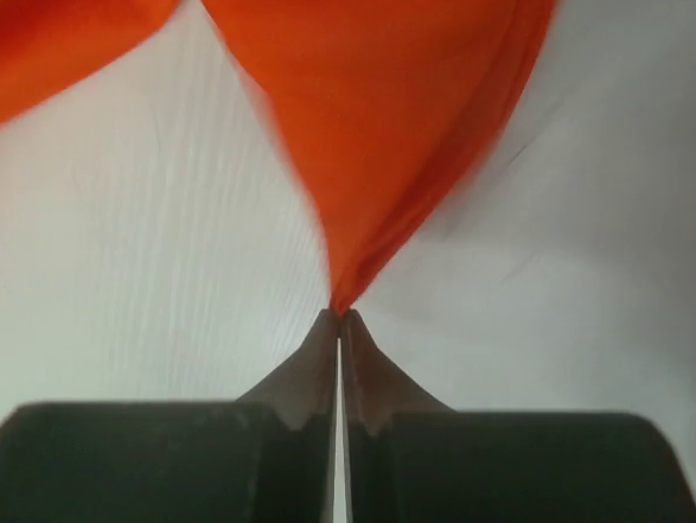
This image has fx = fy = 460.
### What distance is the surface at (x=21, y=262) from the camera at?
24.1 centimetres

### The surface at (x=53, y=126): less than 28 centimetres from camera? Return a boolean.
true

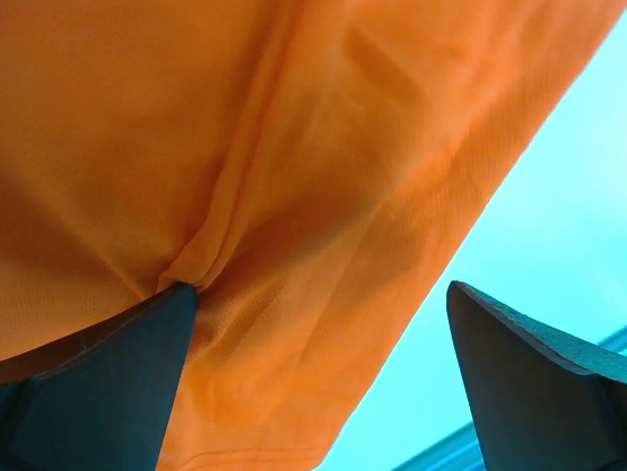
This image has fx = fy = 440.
### What distance is the surface at (x=257, y=404) from the camera at?
19.0 centimetres

### The surface at (x=146, y=160): less than 22 centimetres from camera? Return a boolean.
true

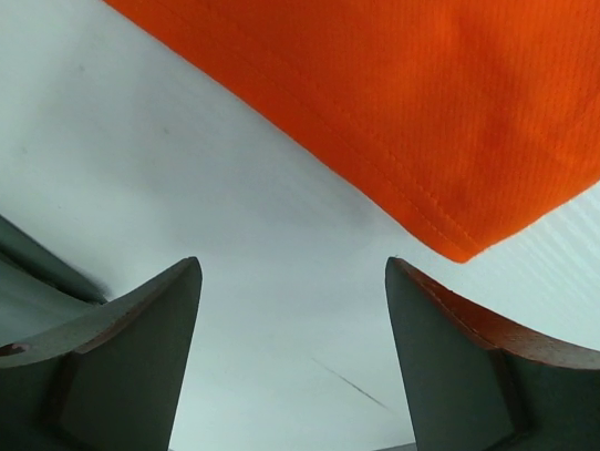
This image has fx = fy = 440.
### What distance is the surface at (x=307, y=242) from the camera at?
17.2 centimetres

### The surface at (x=147, y=319): less than 5 centimetres from camera? Return a boolean.
false

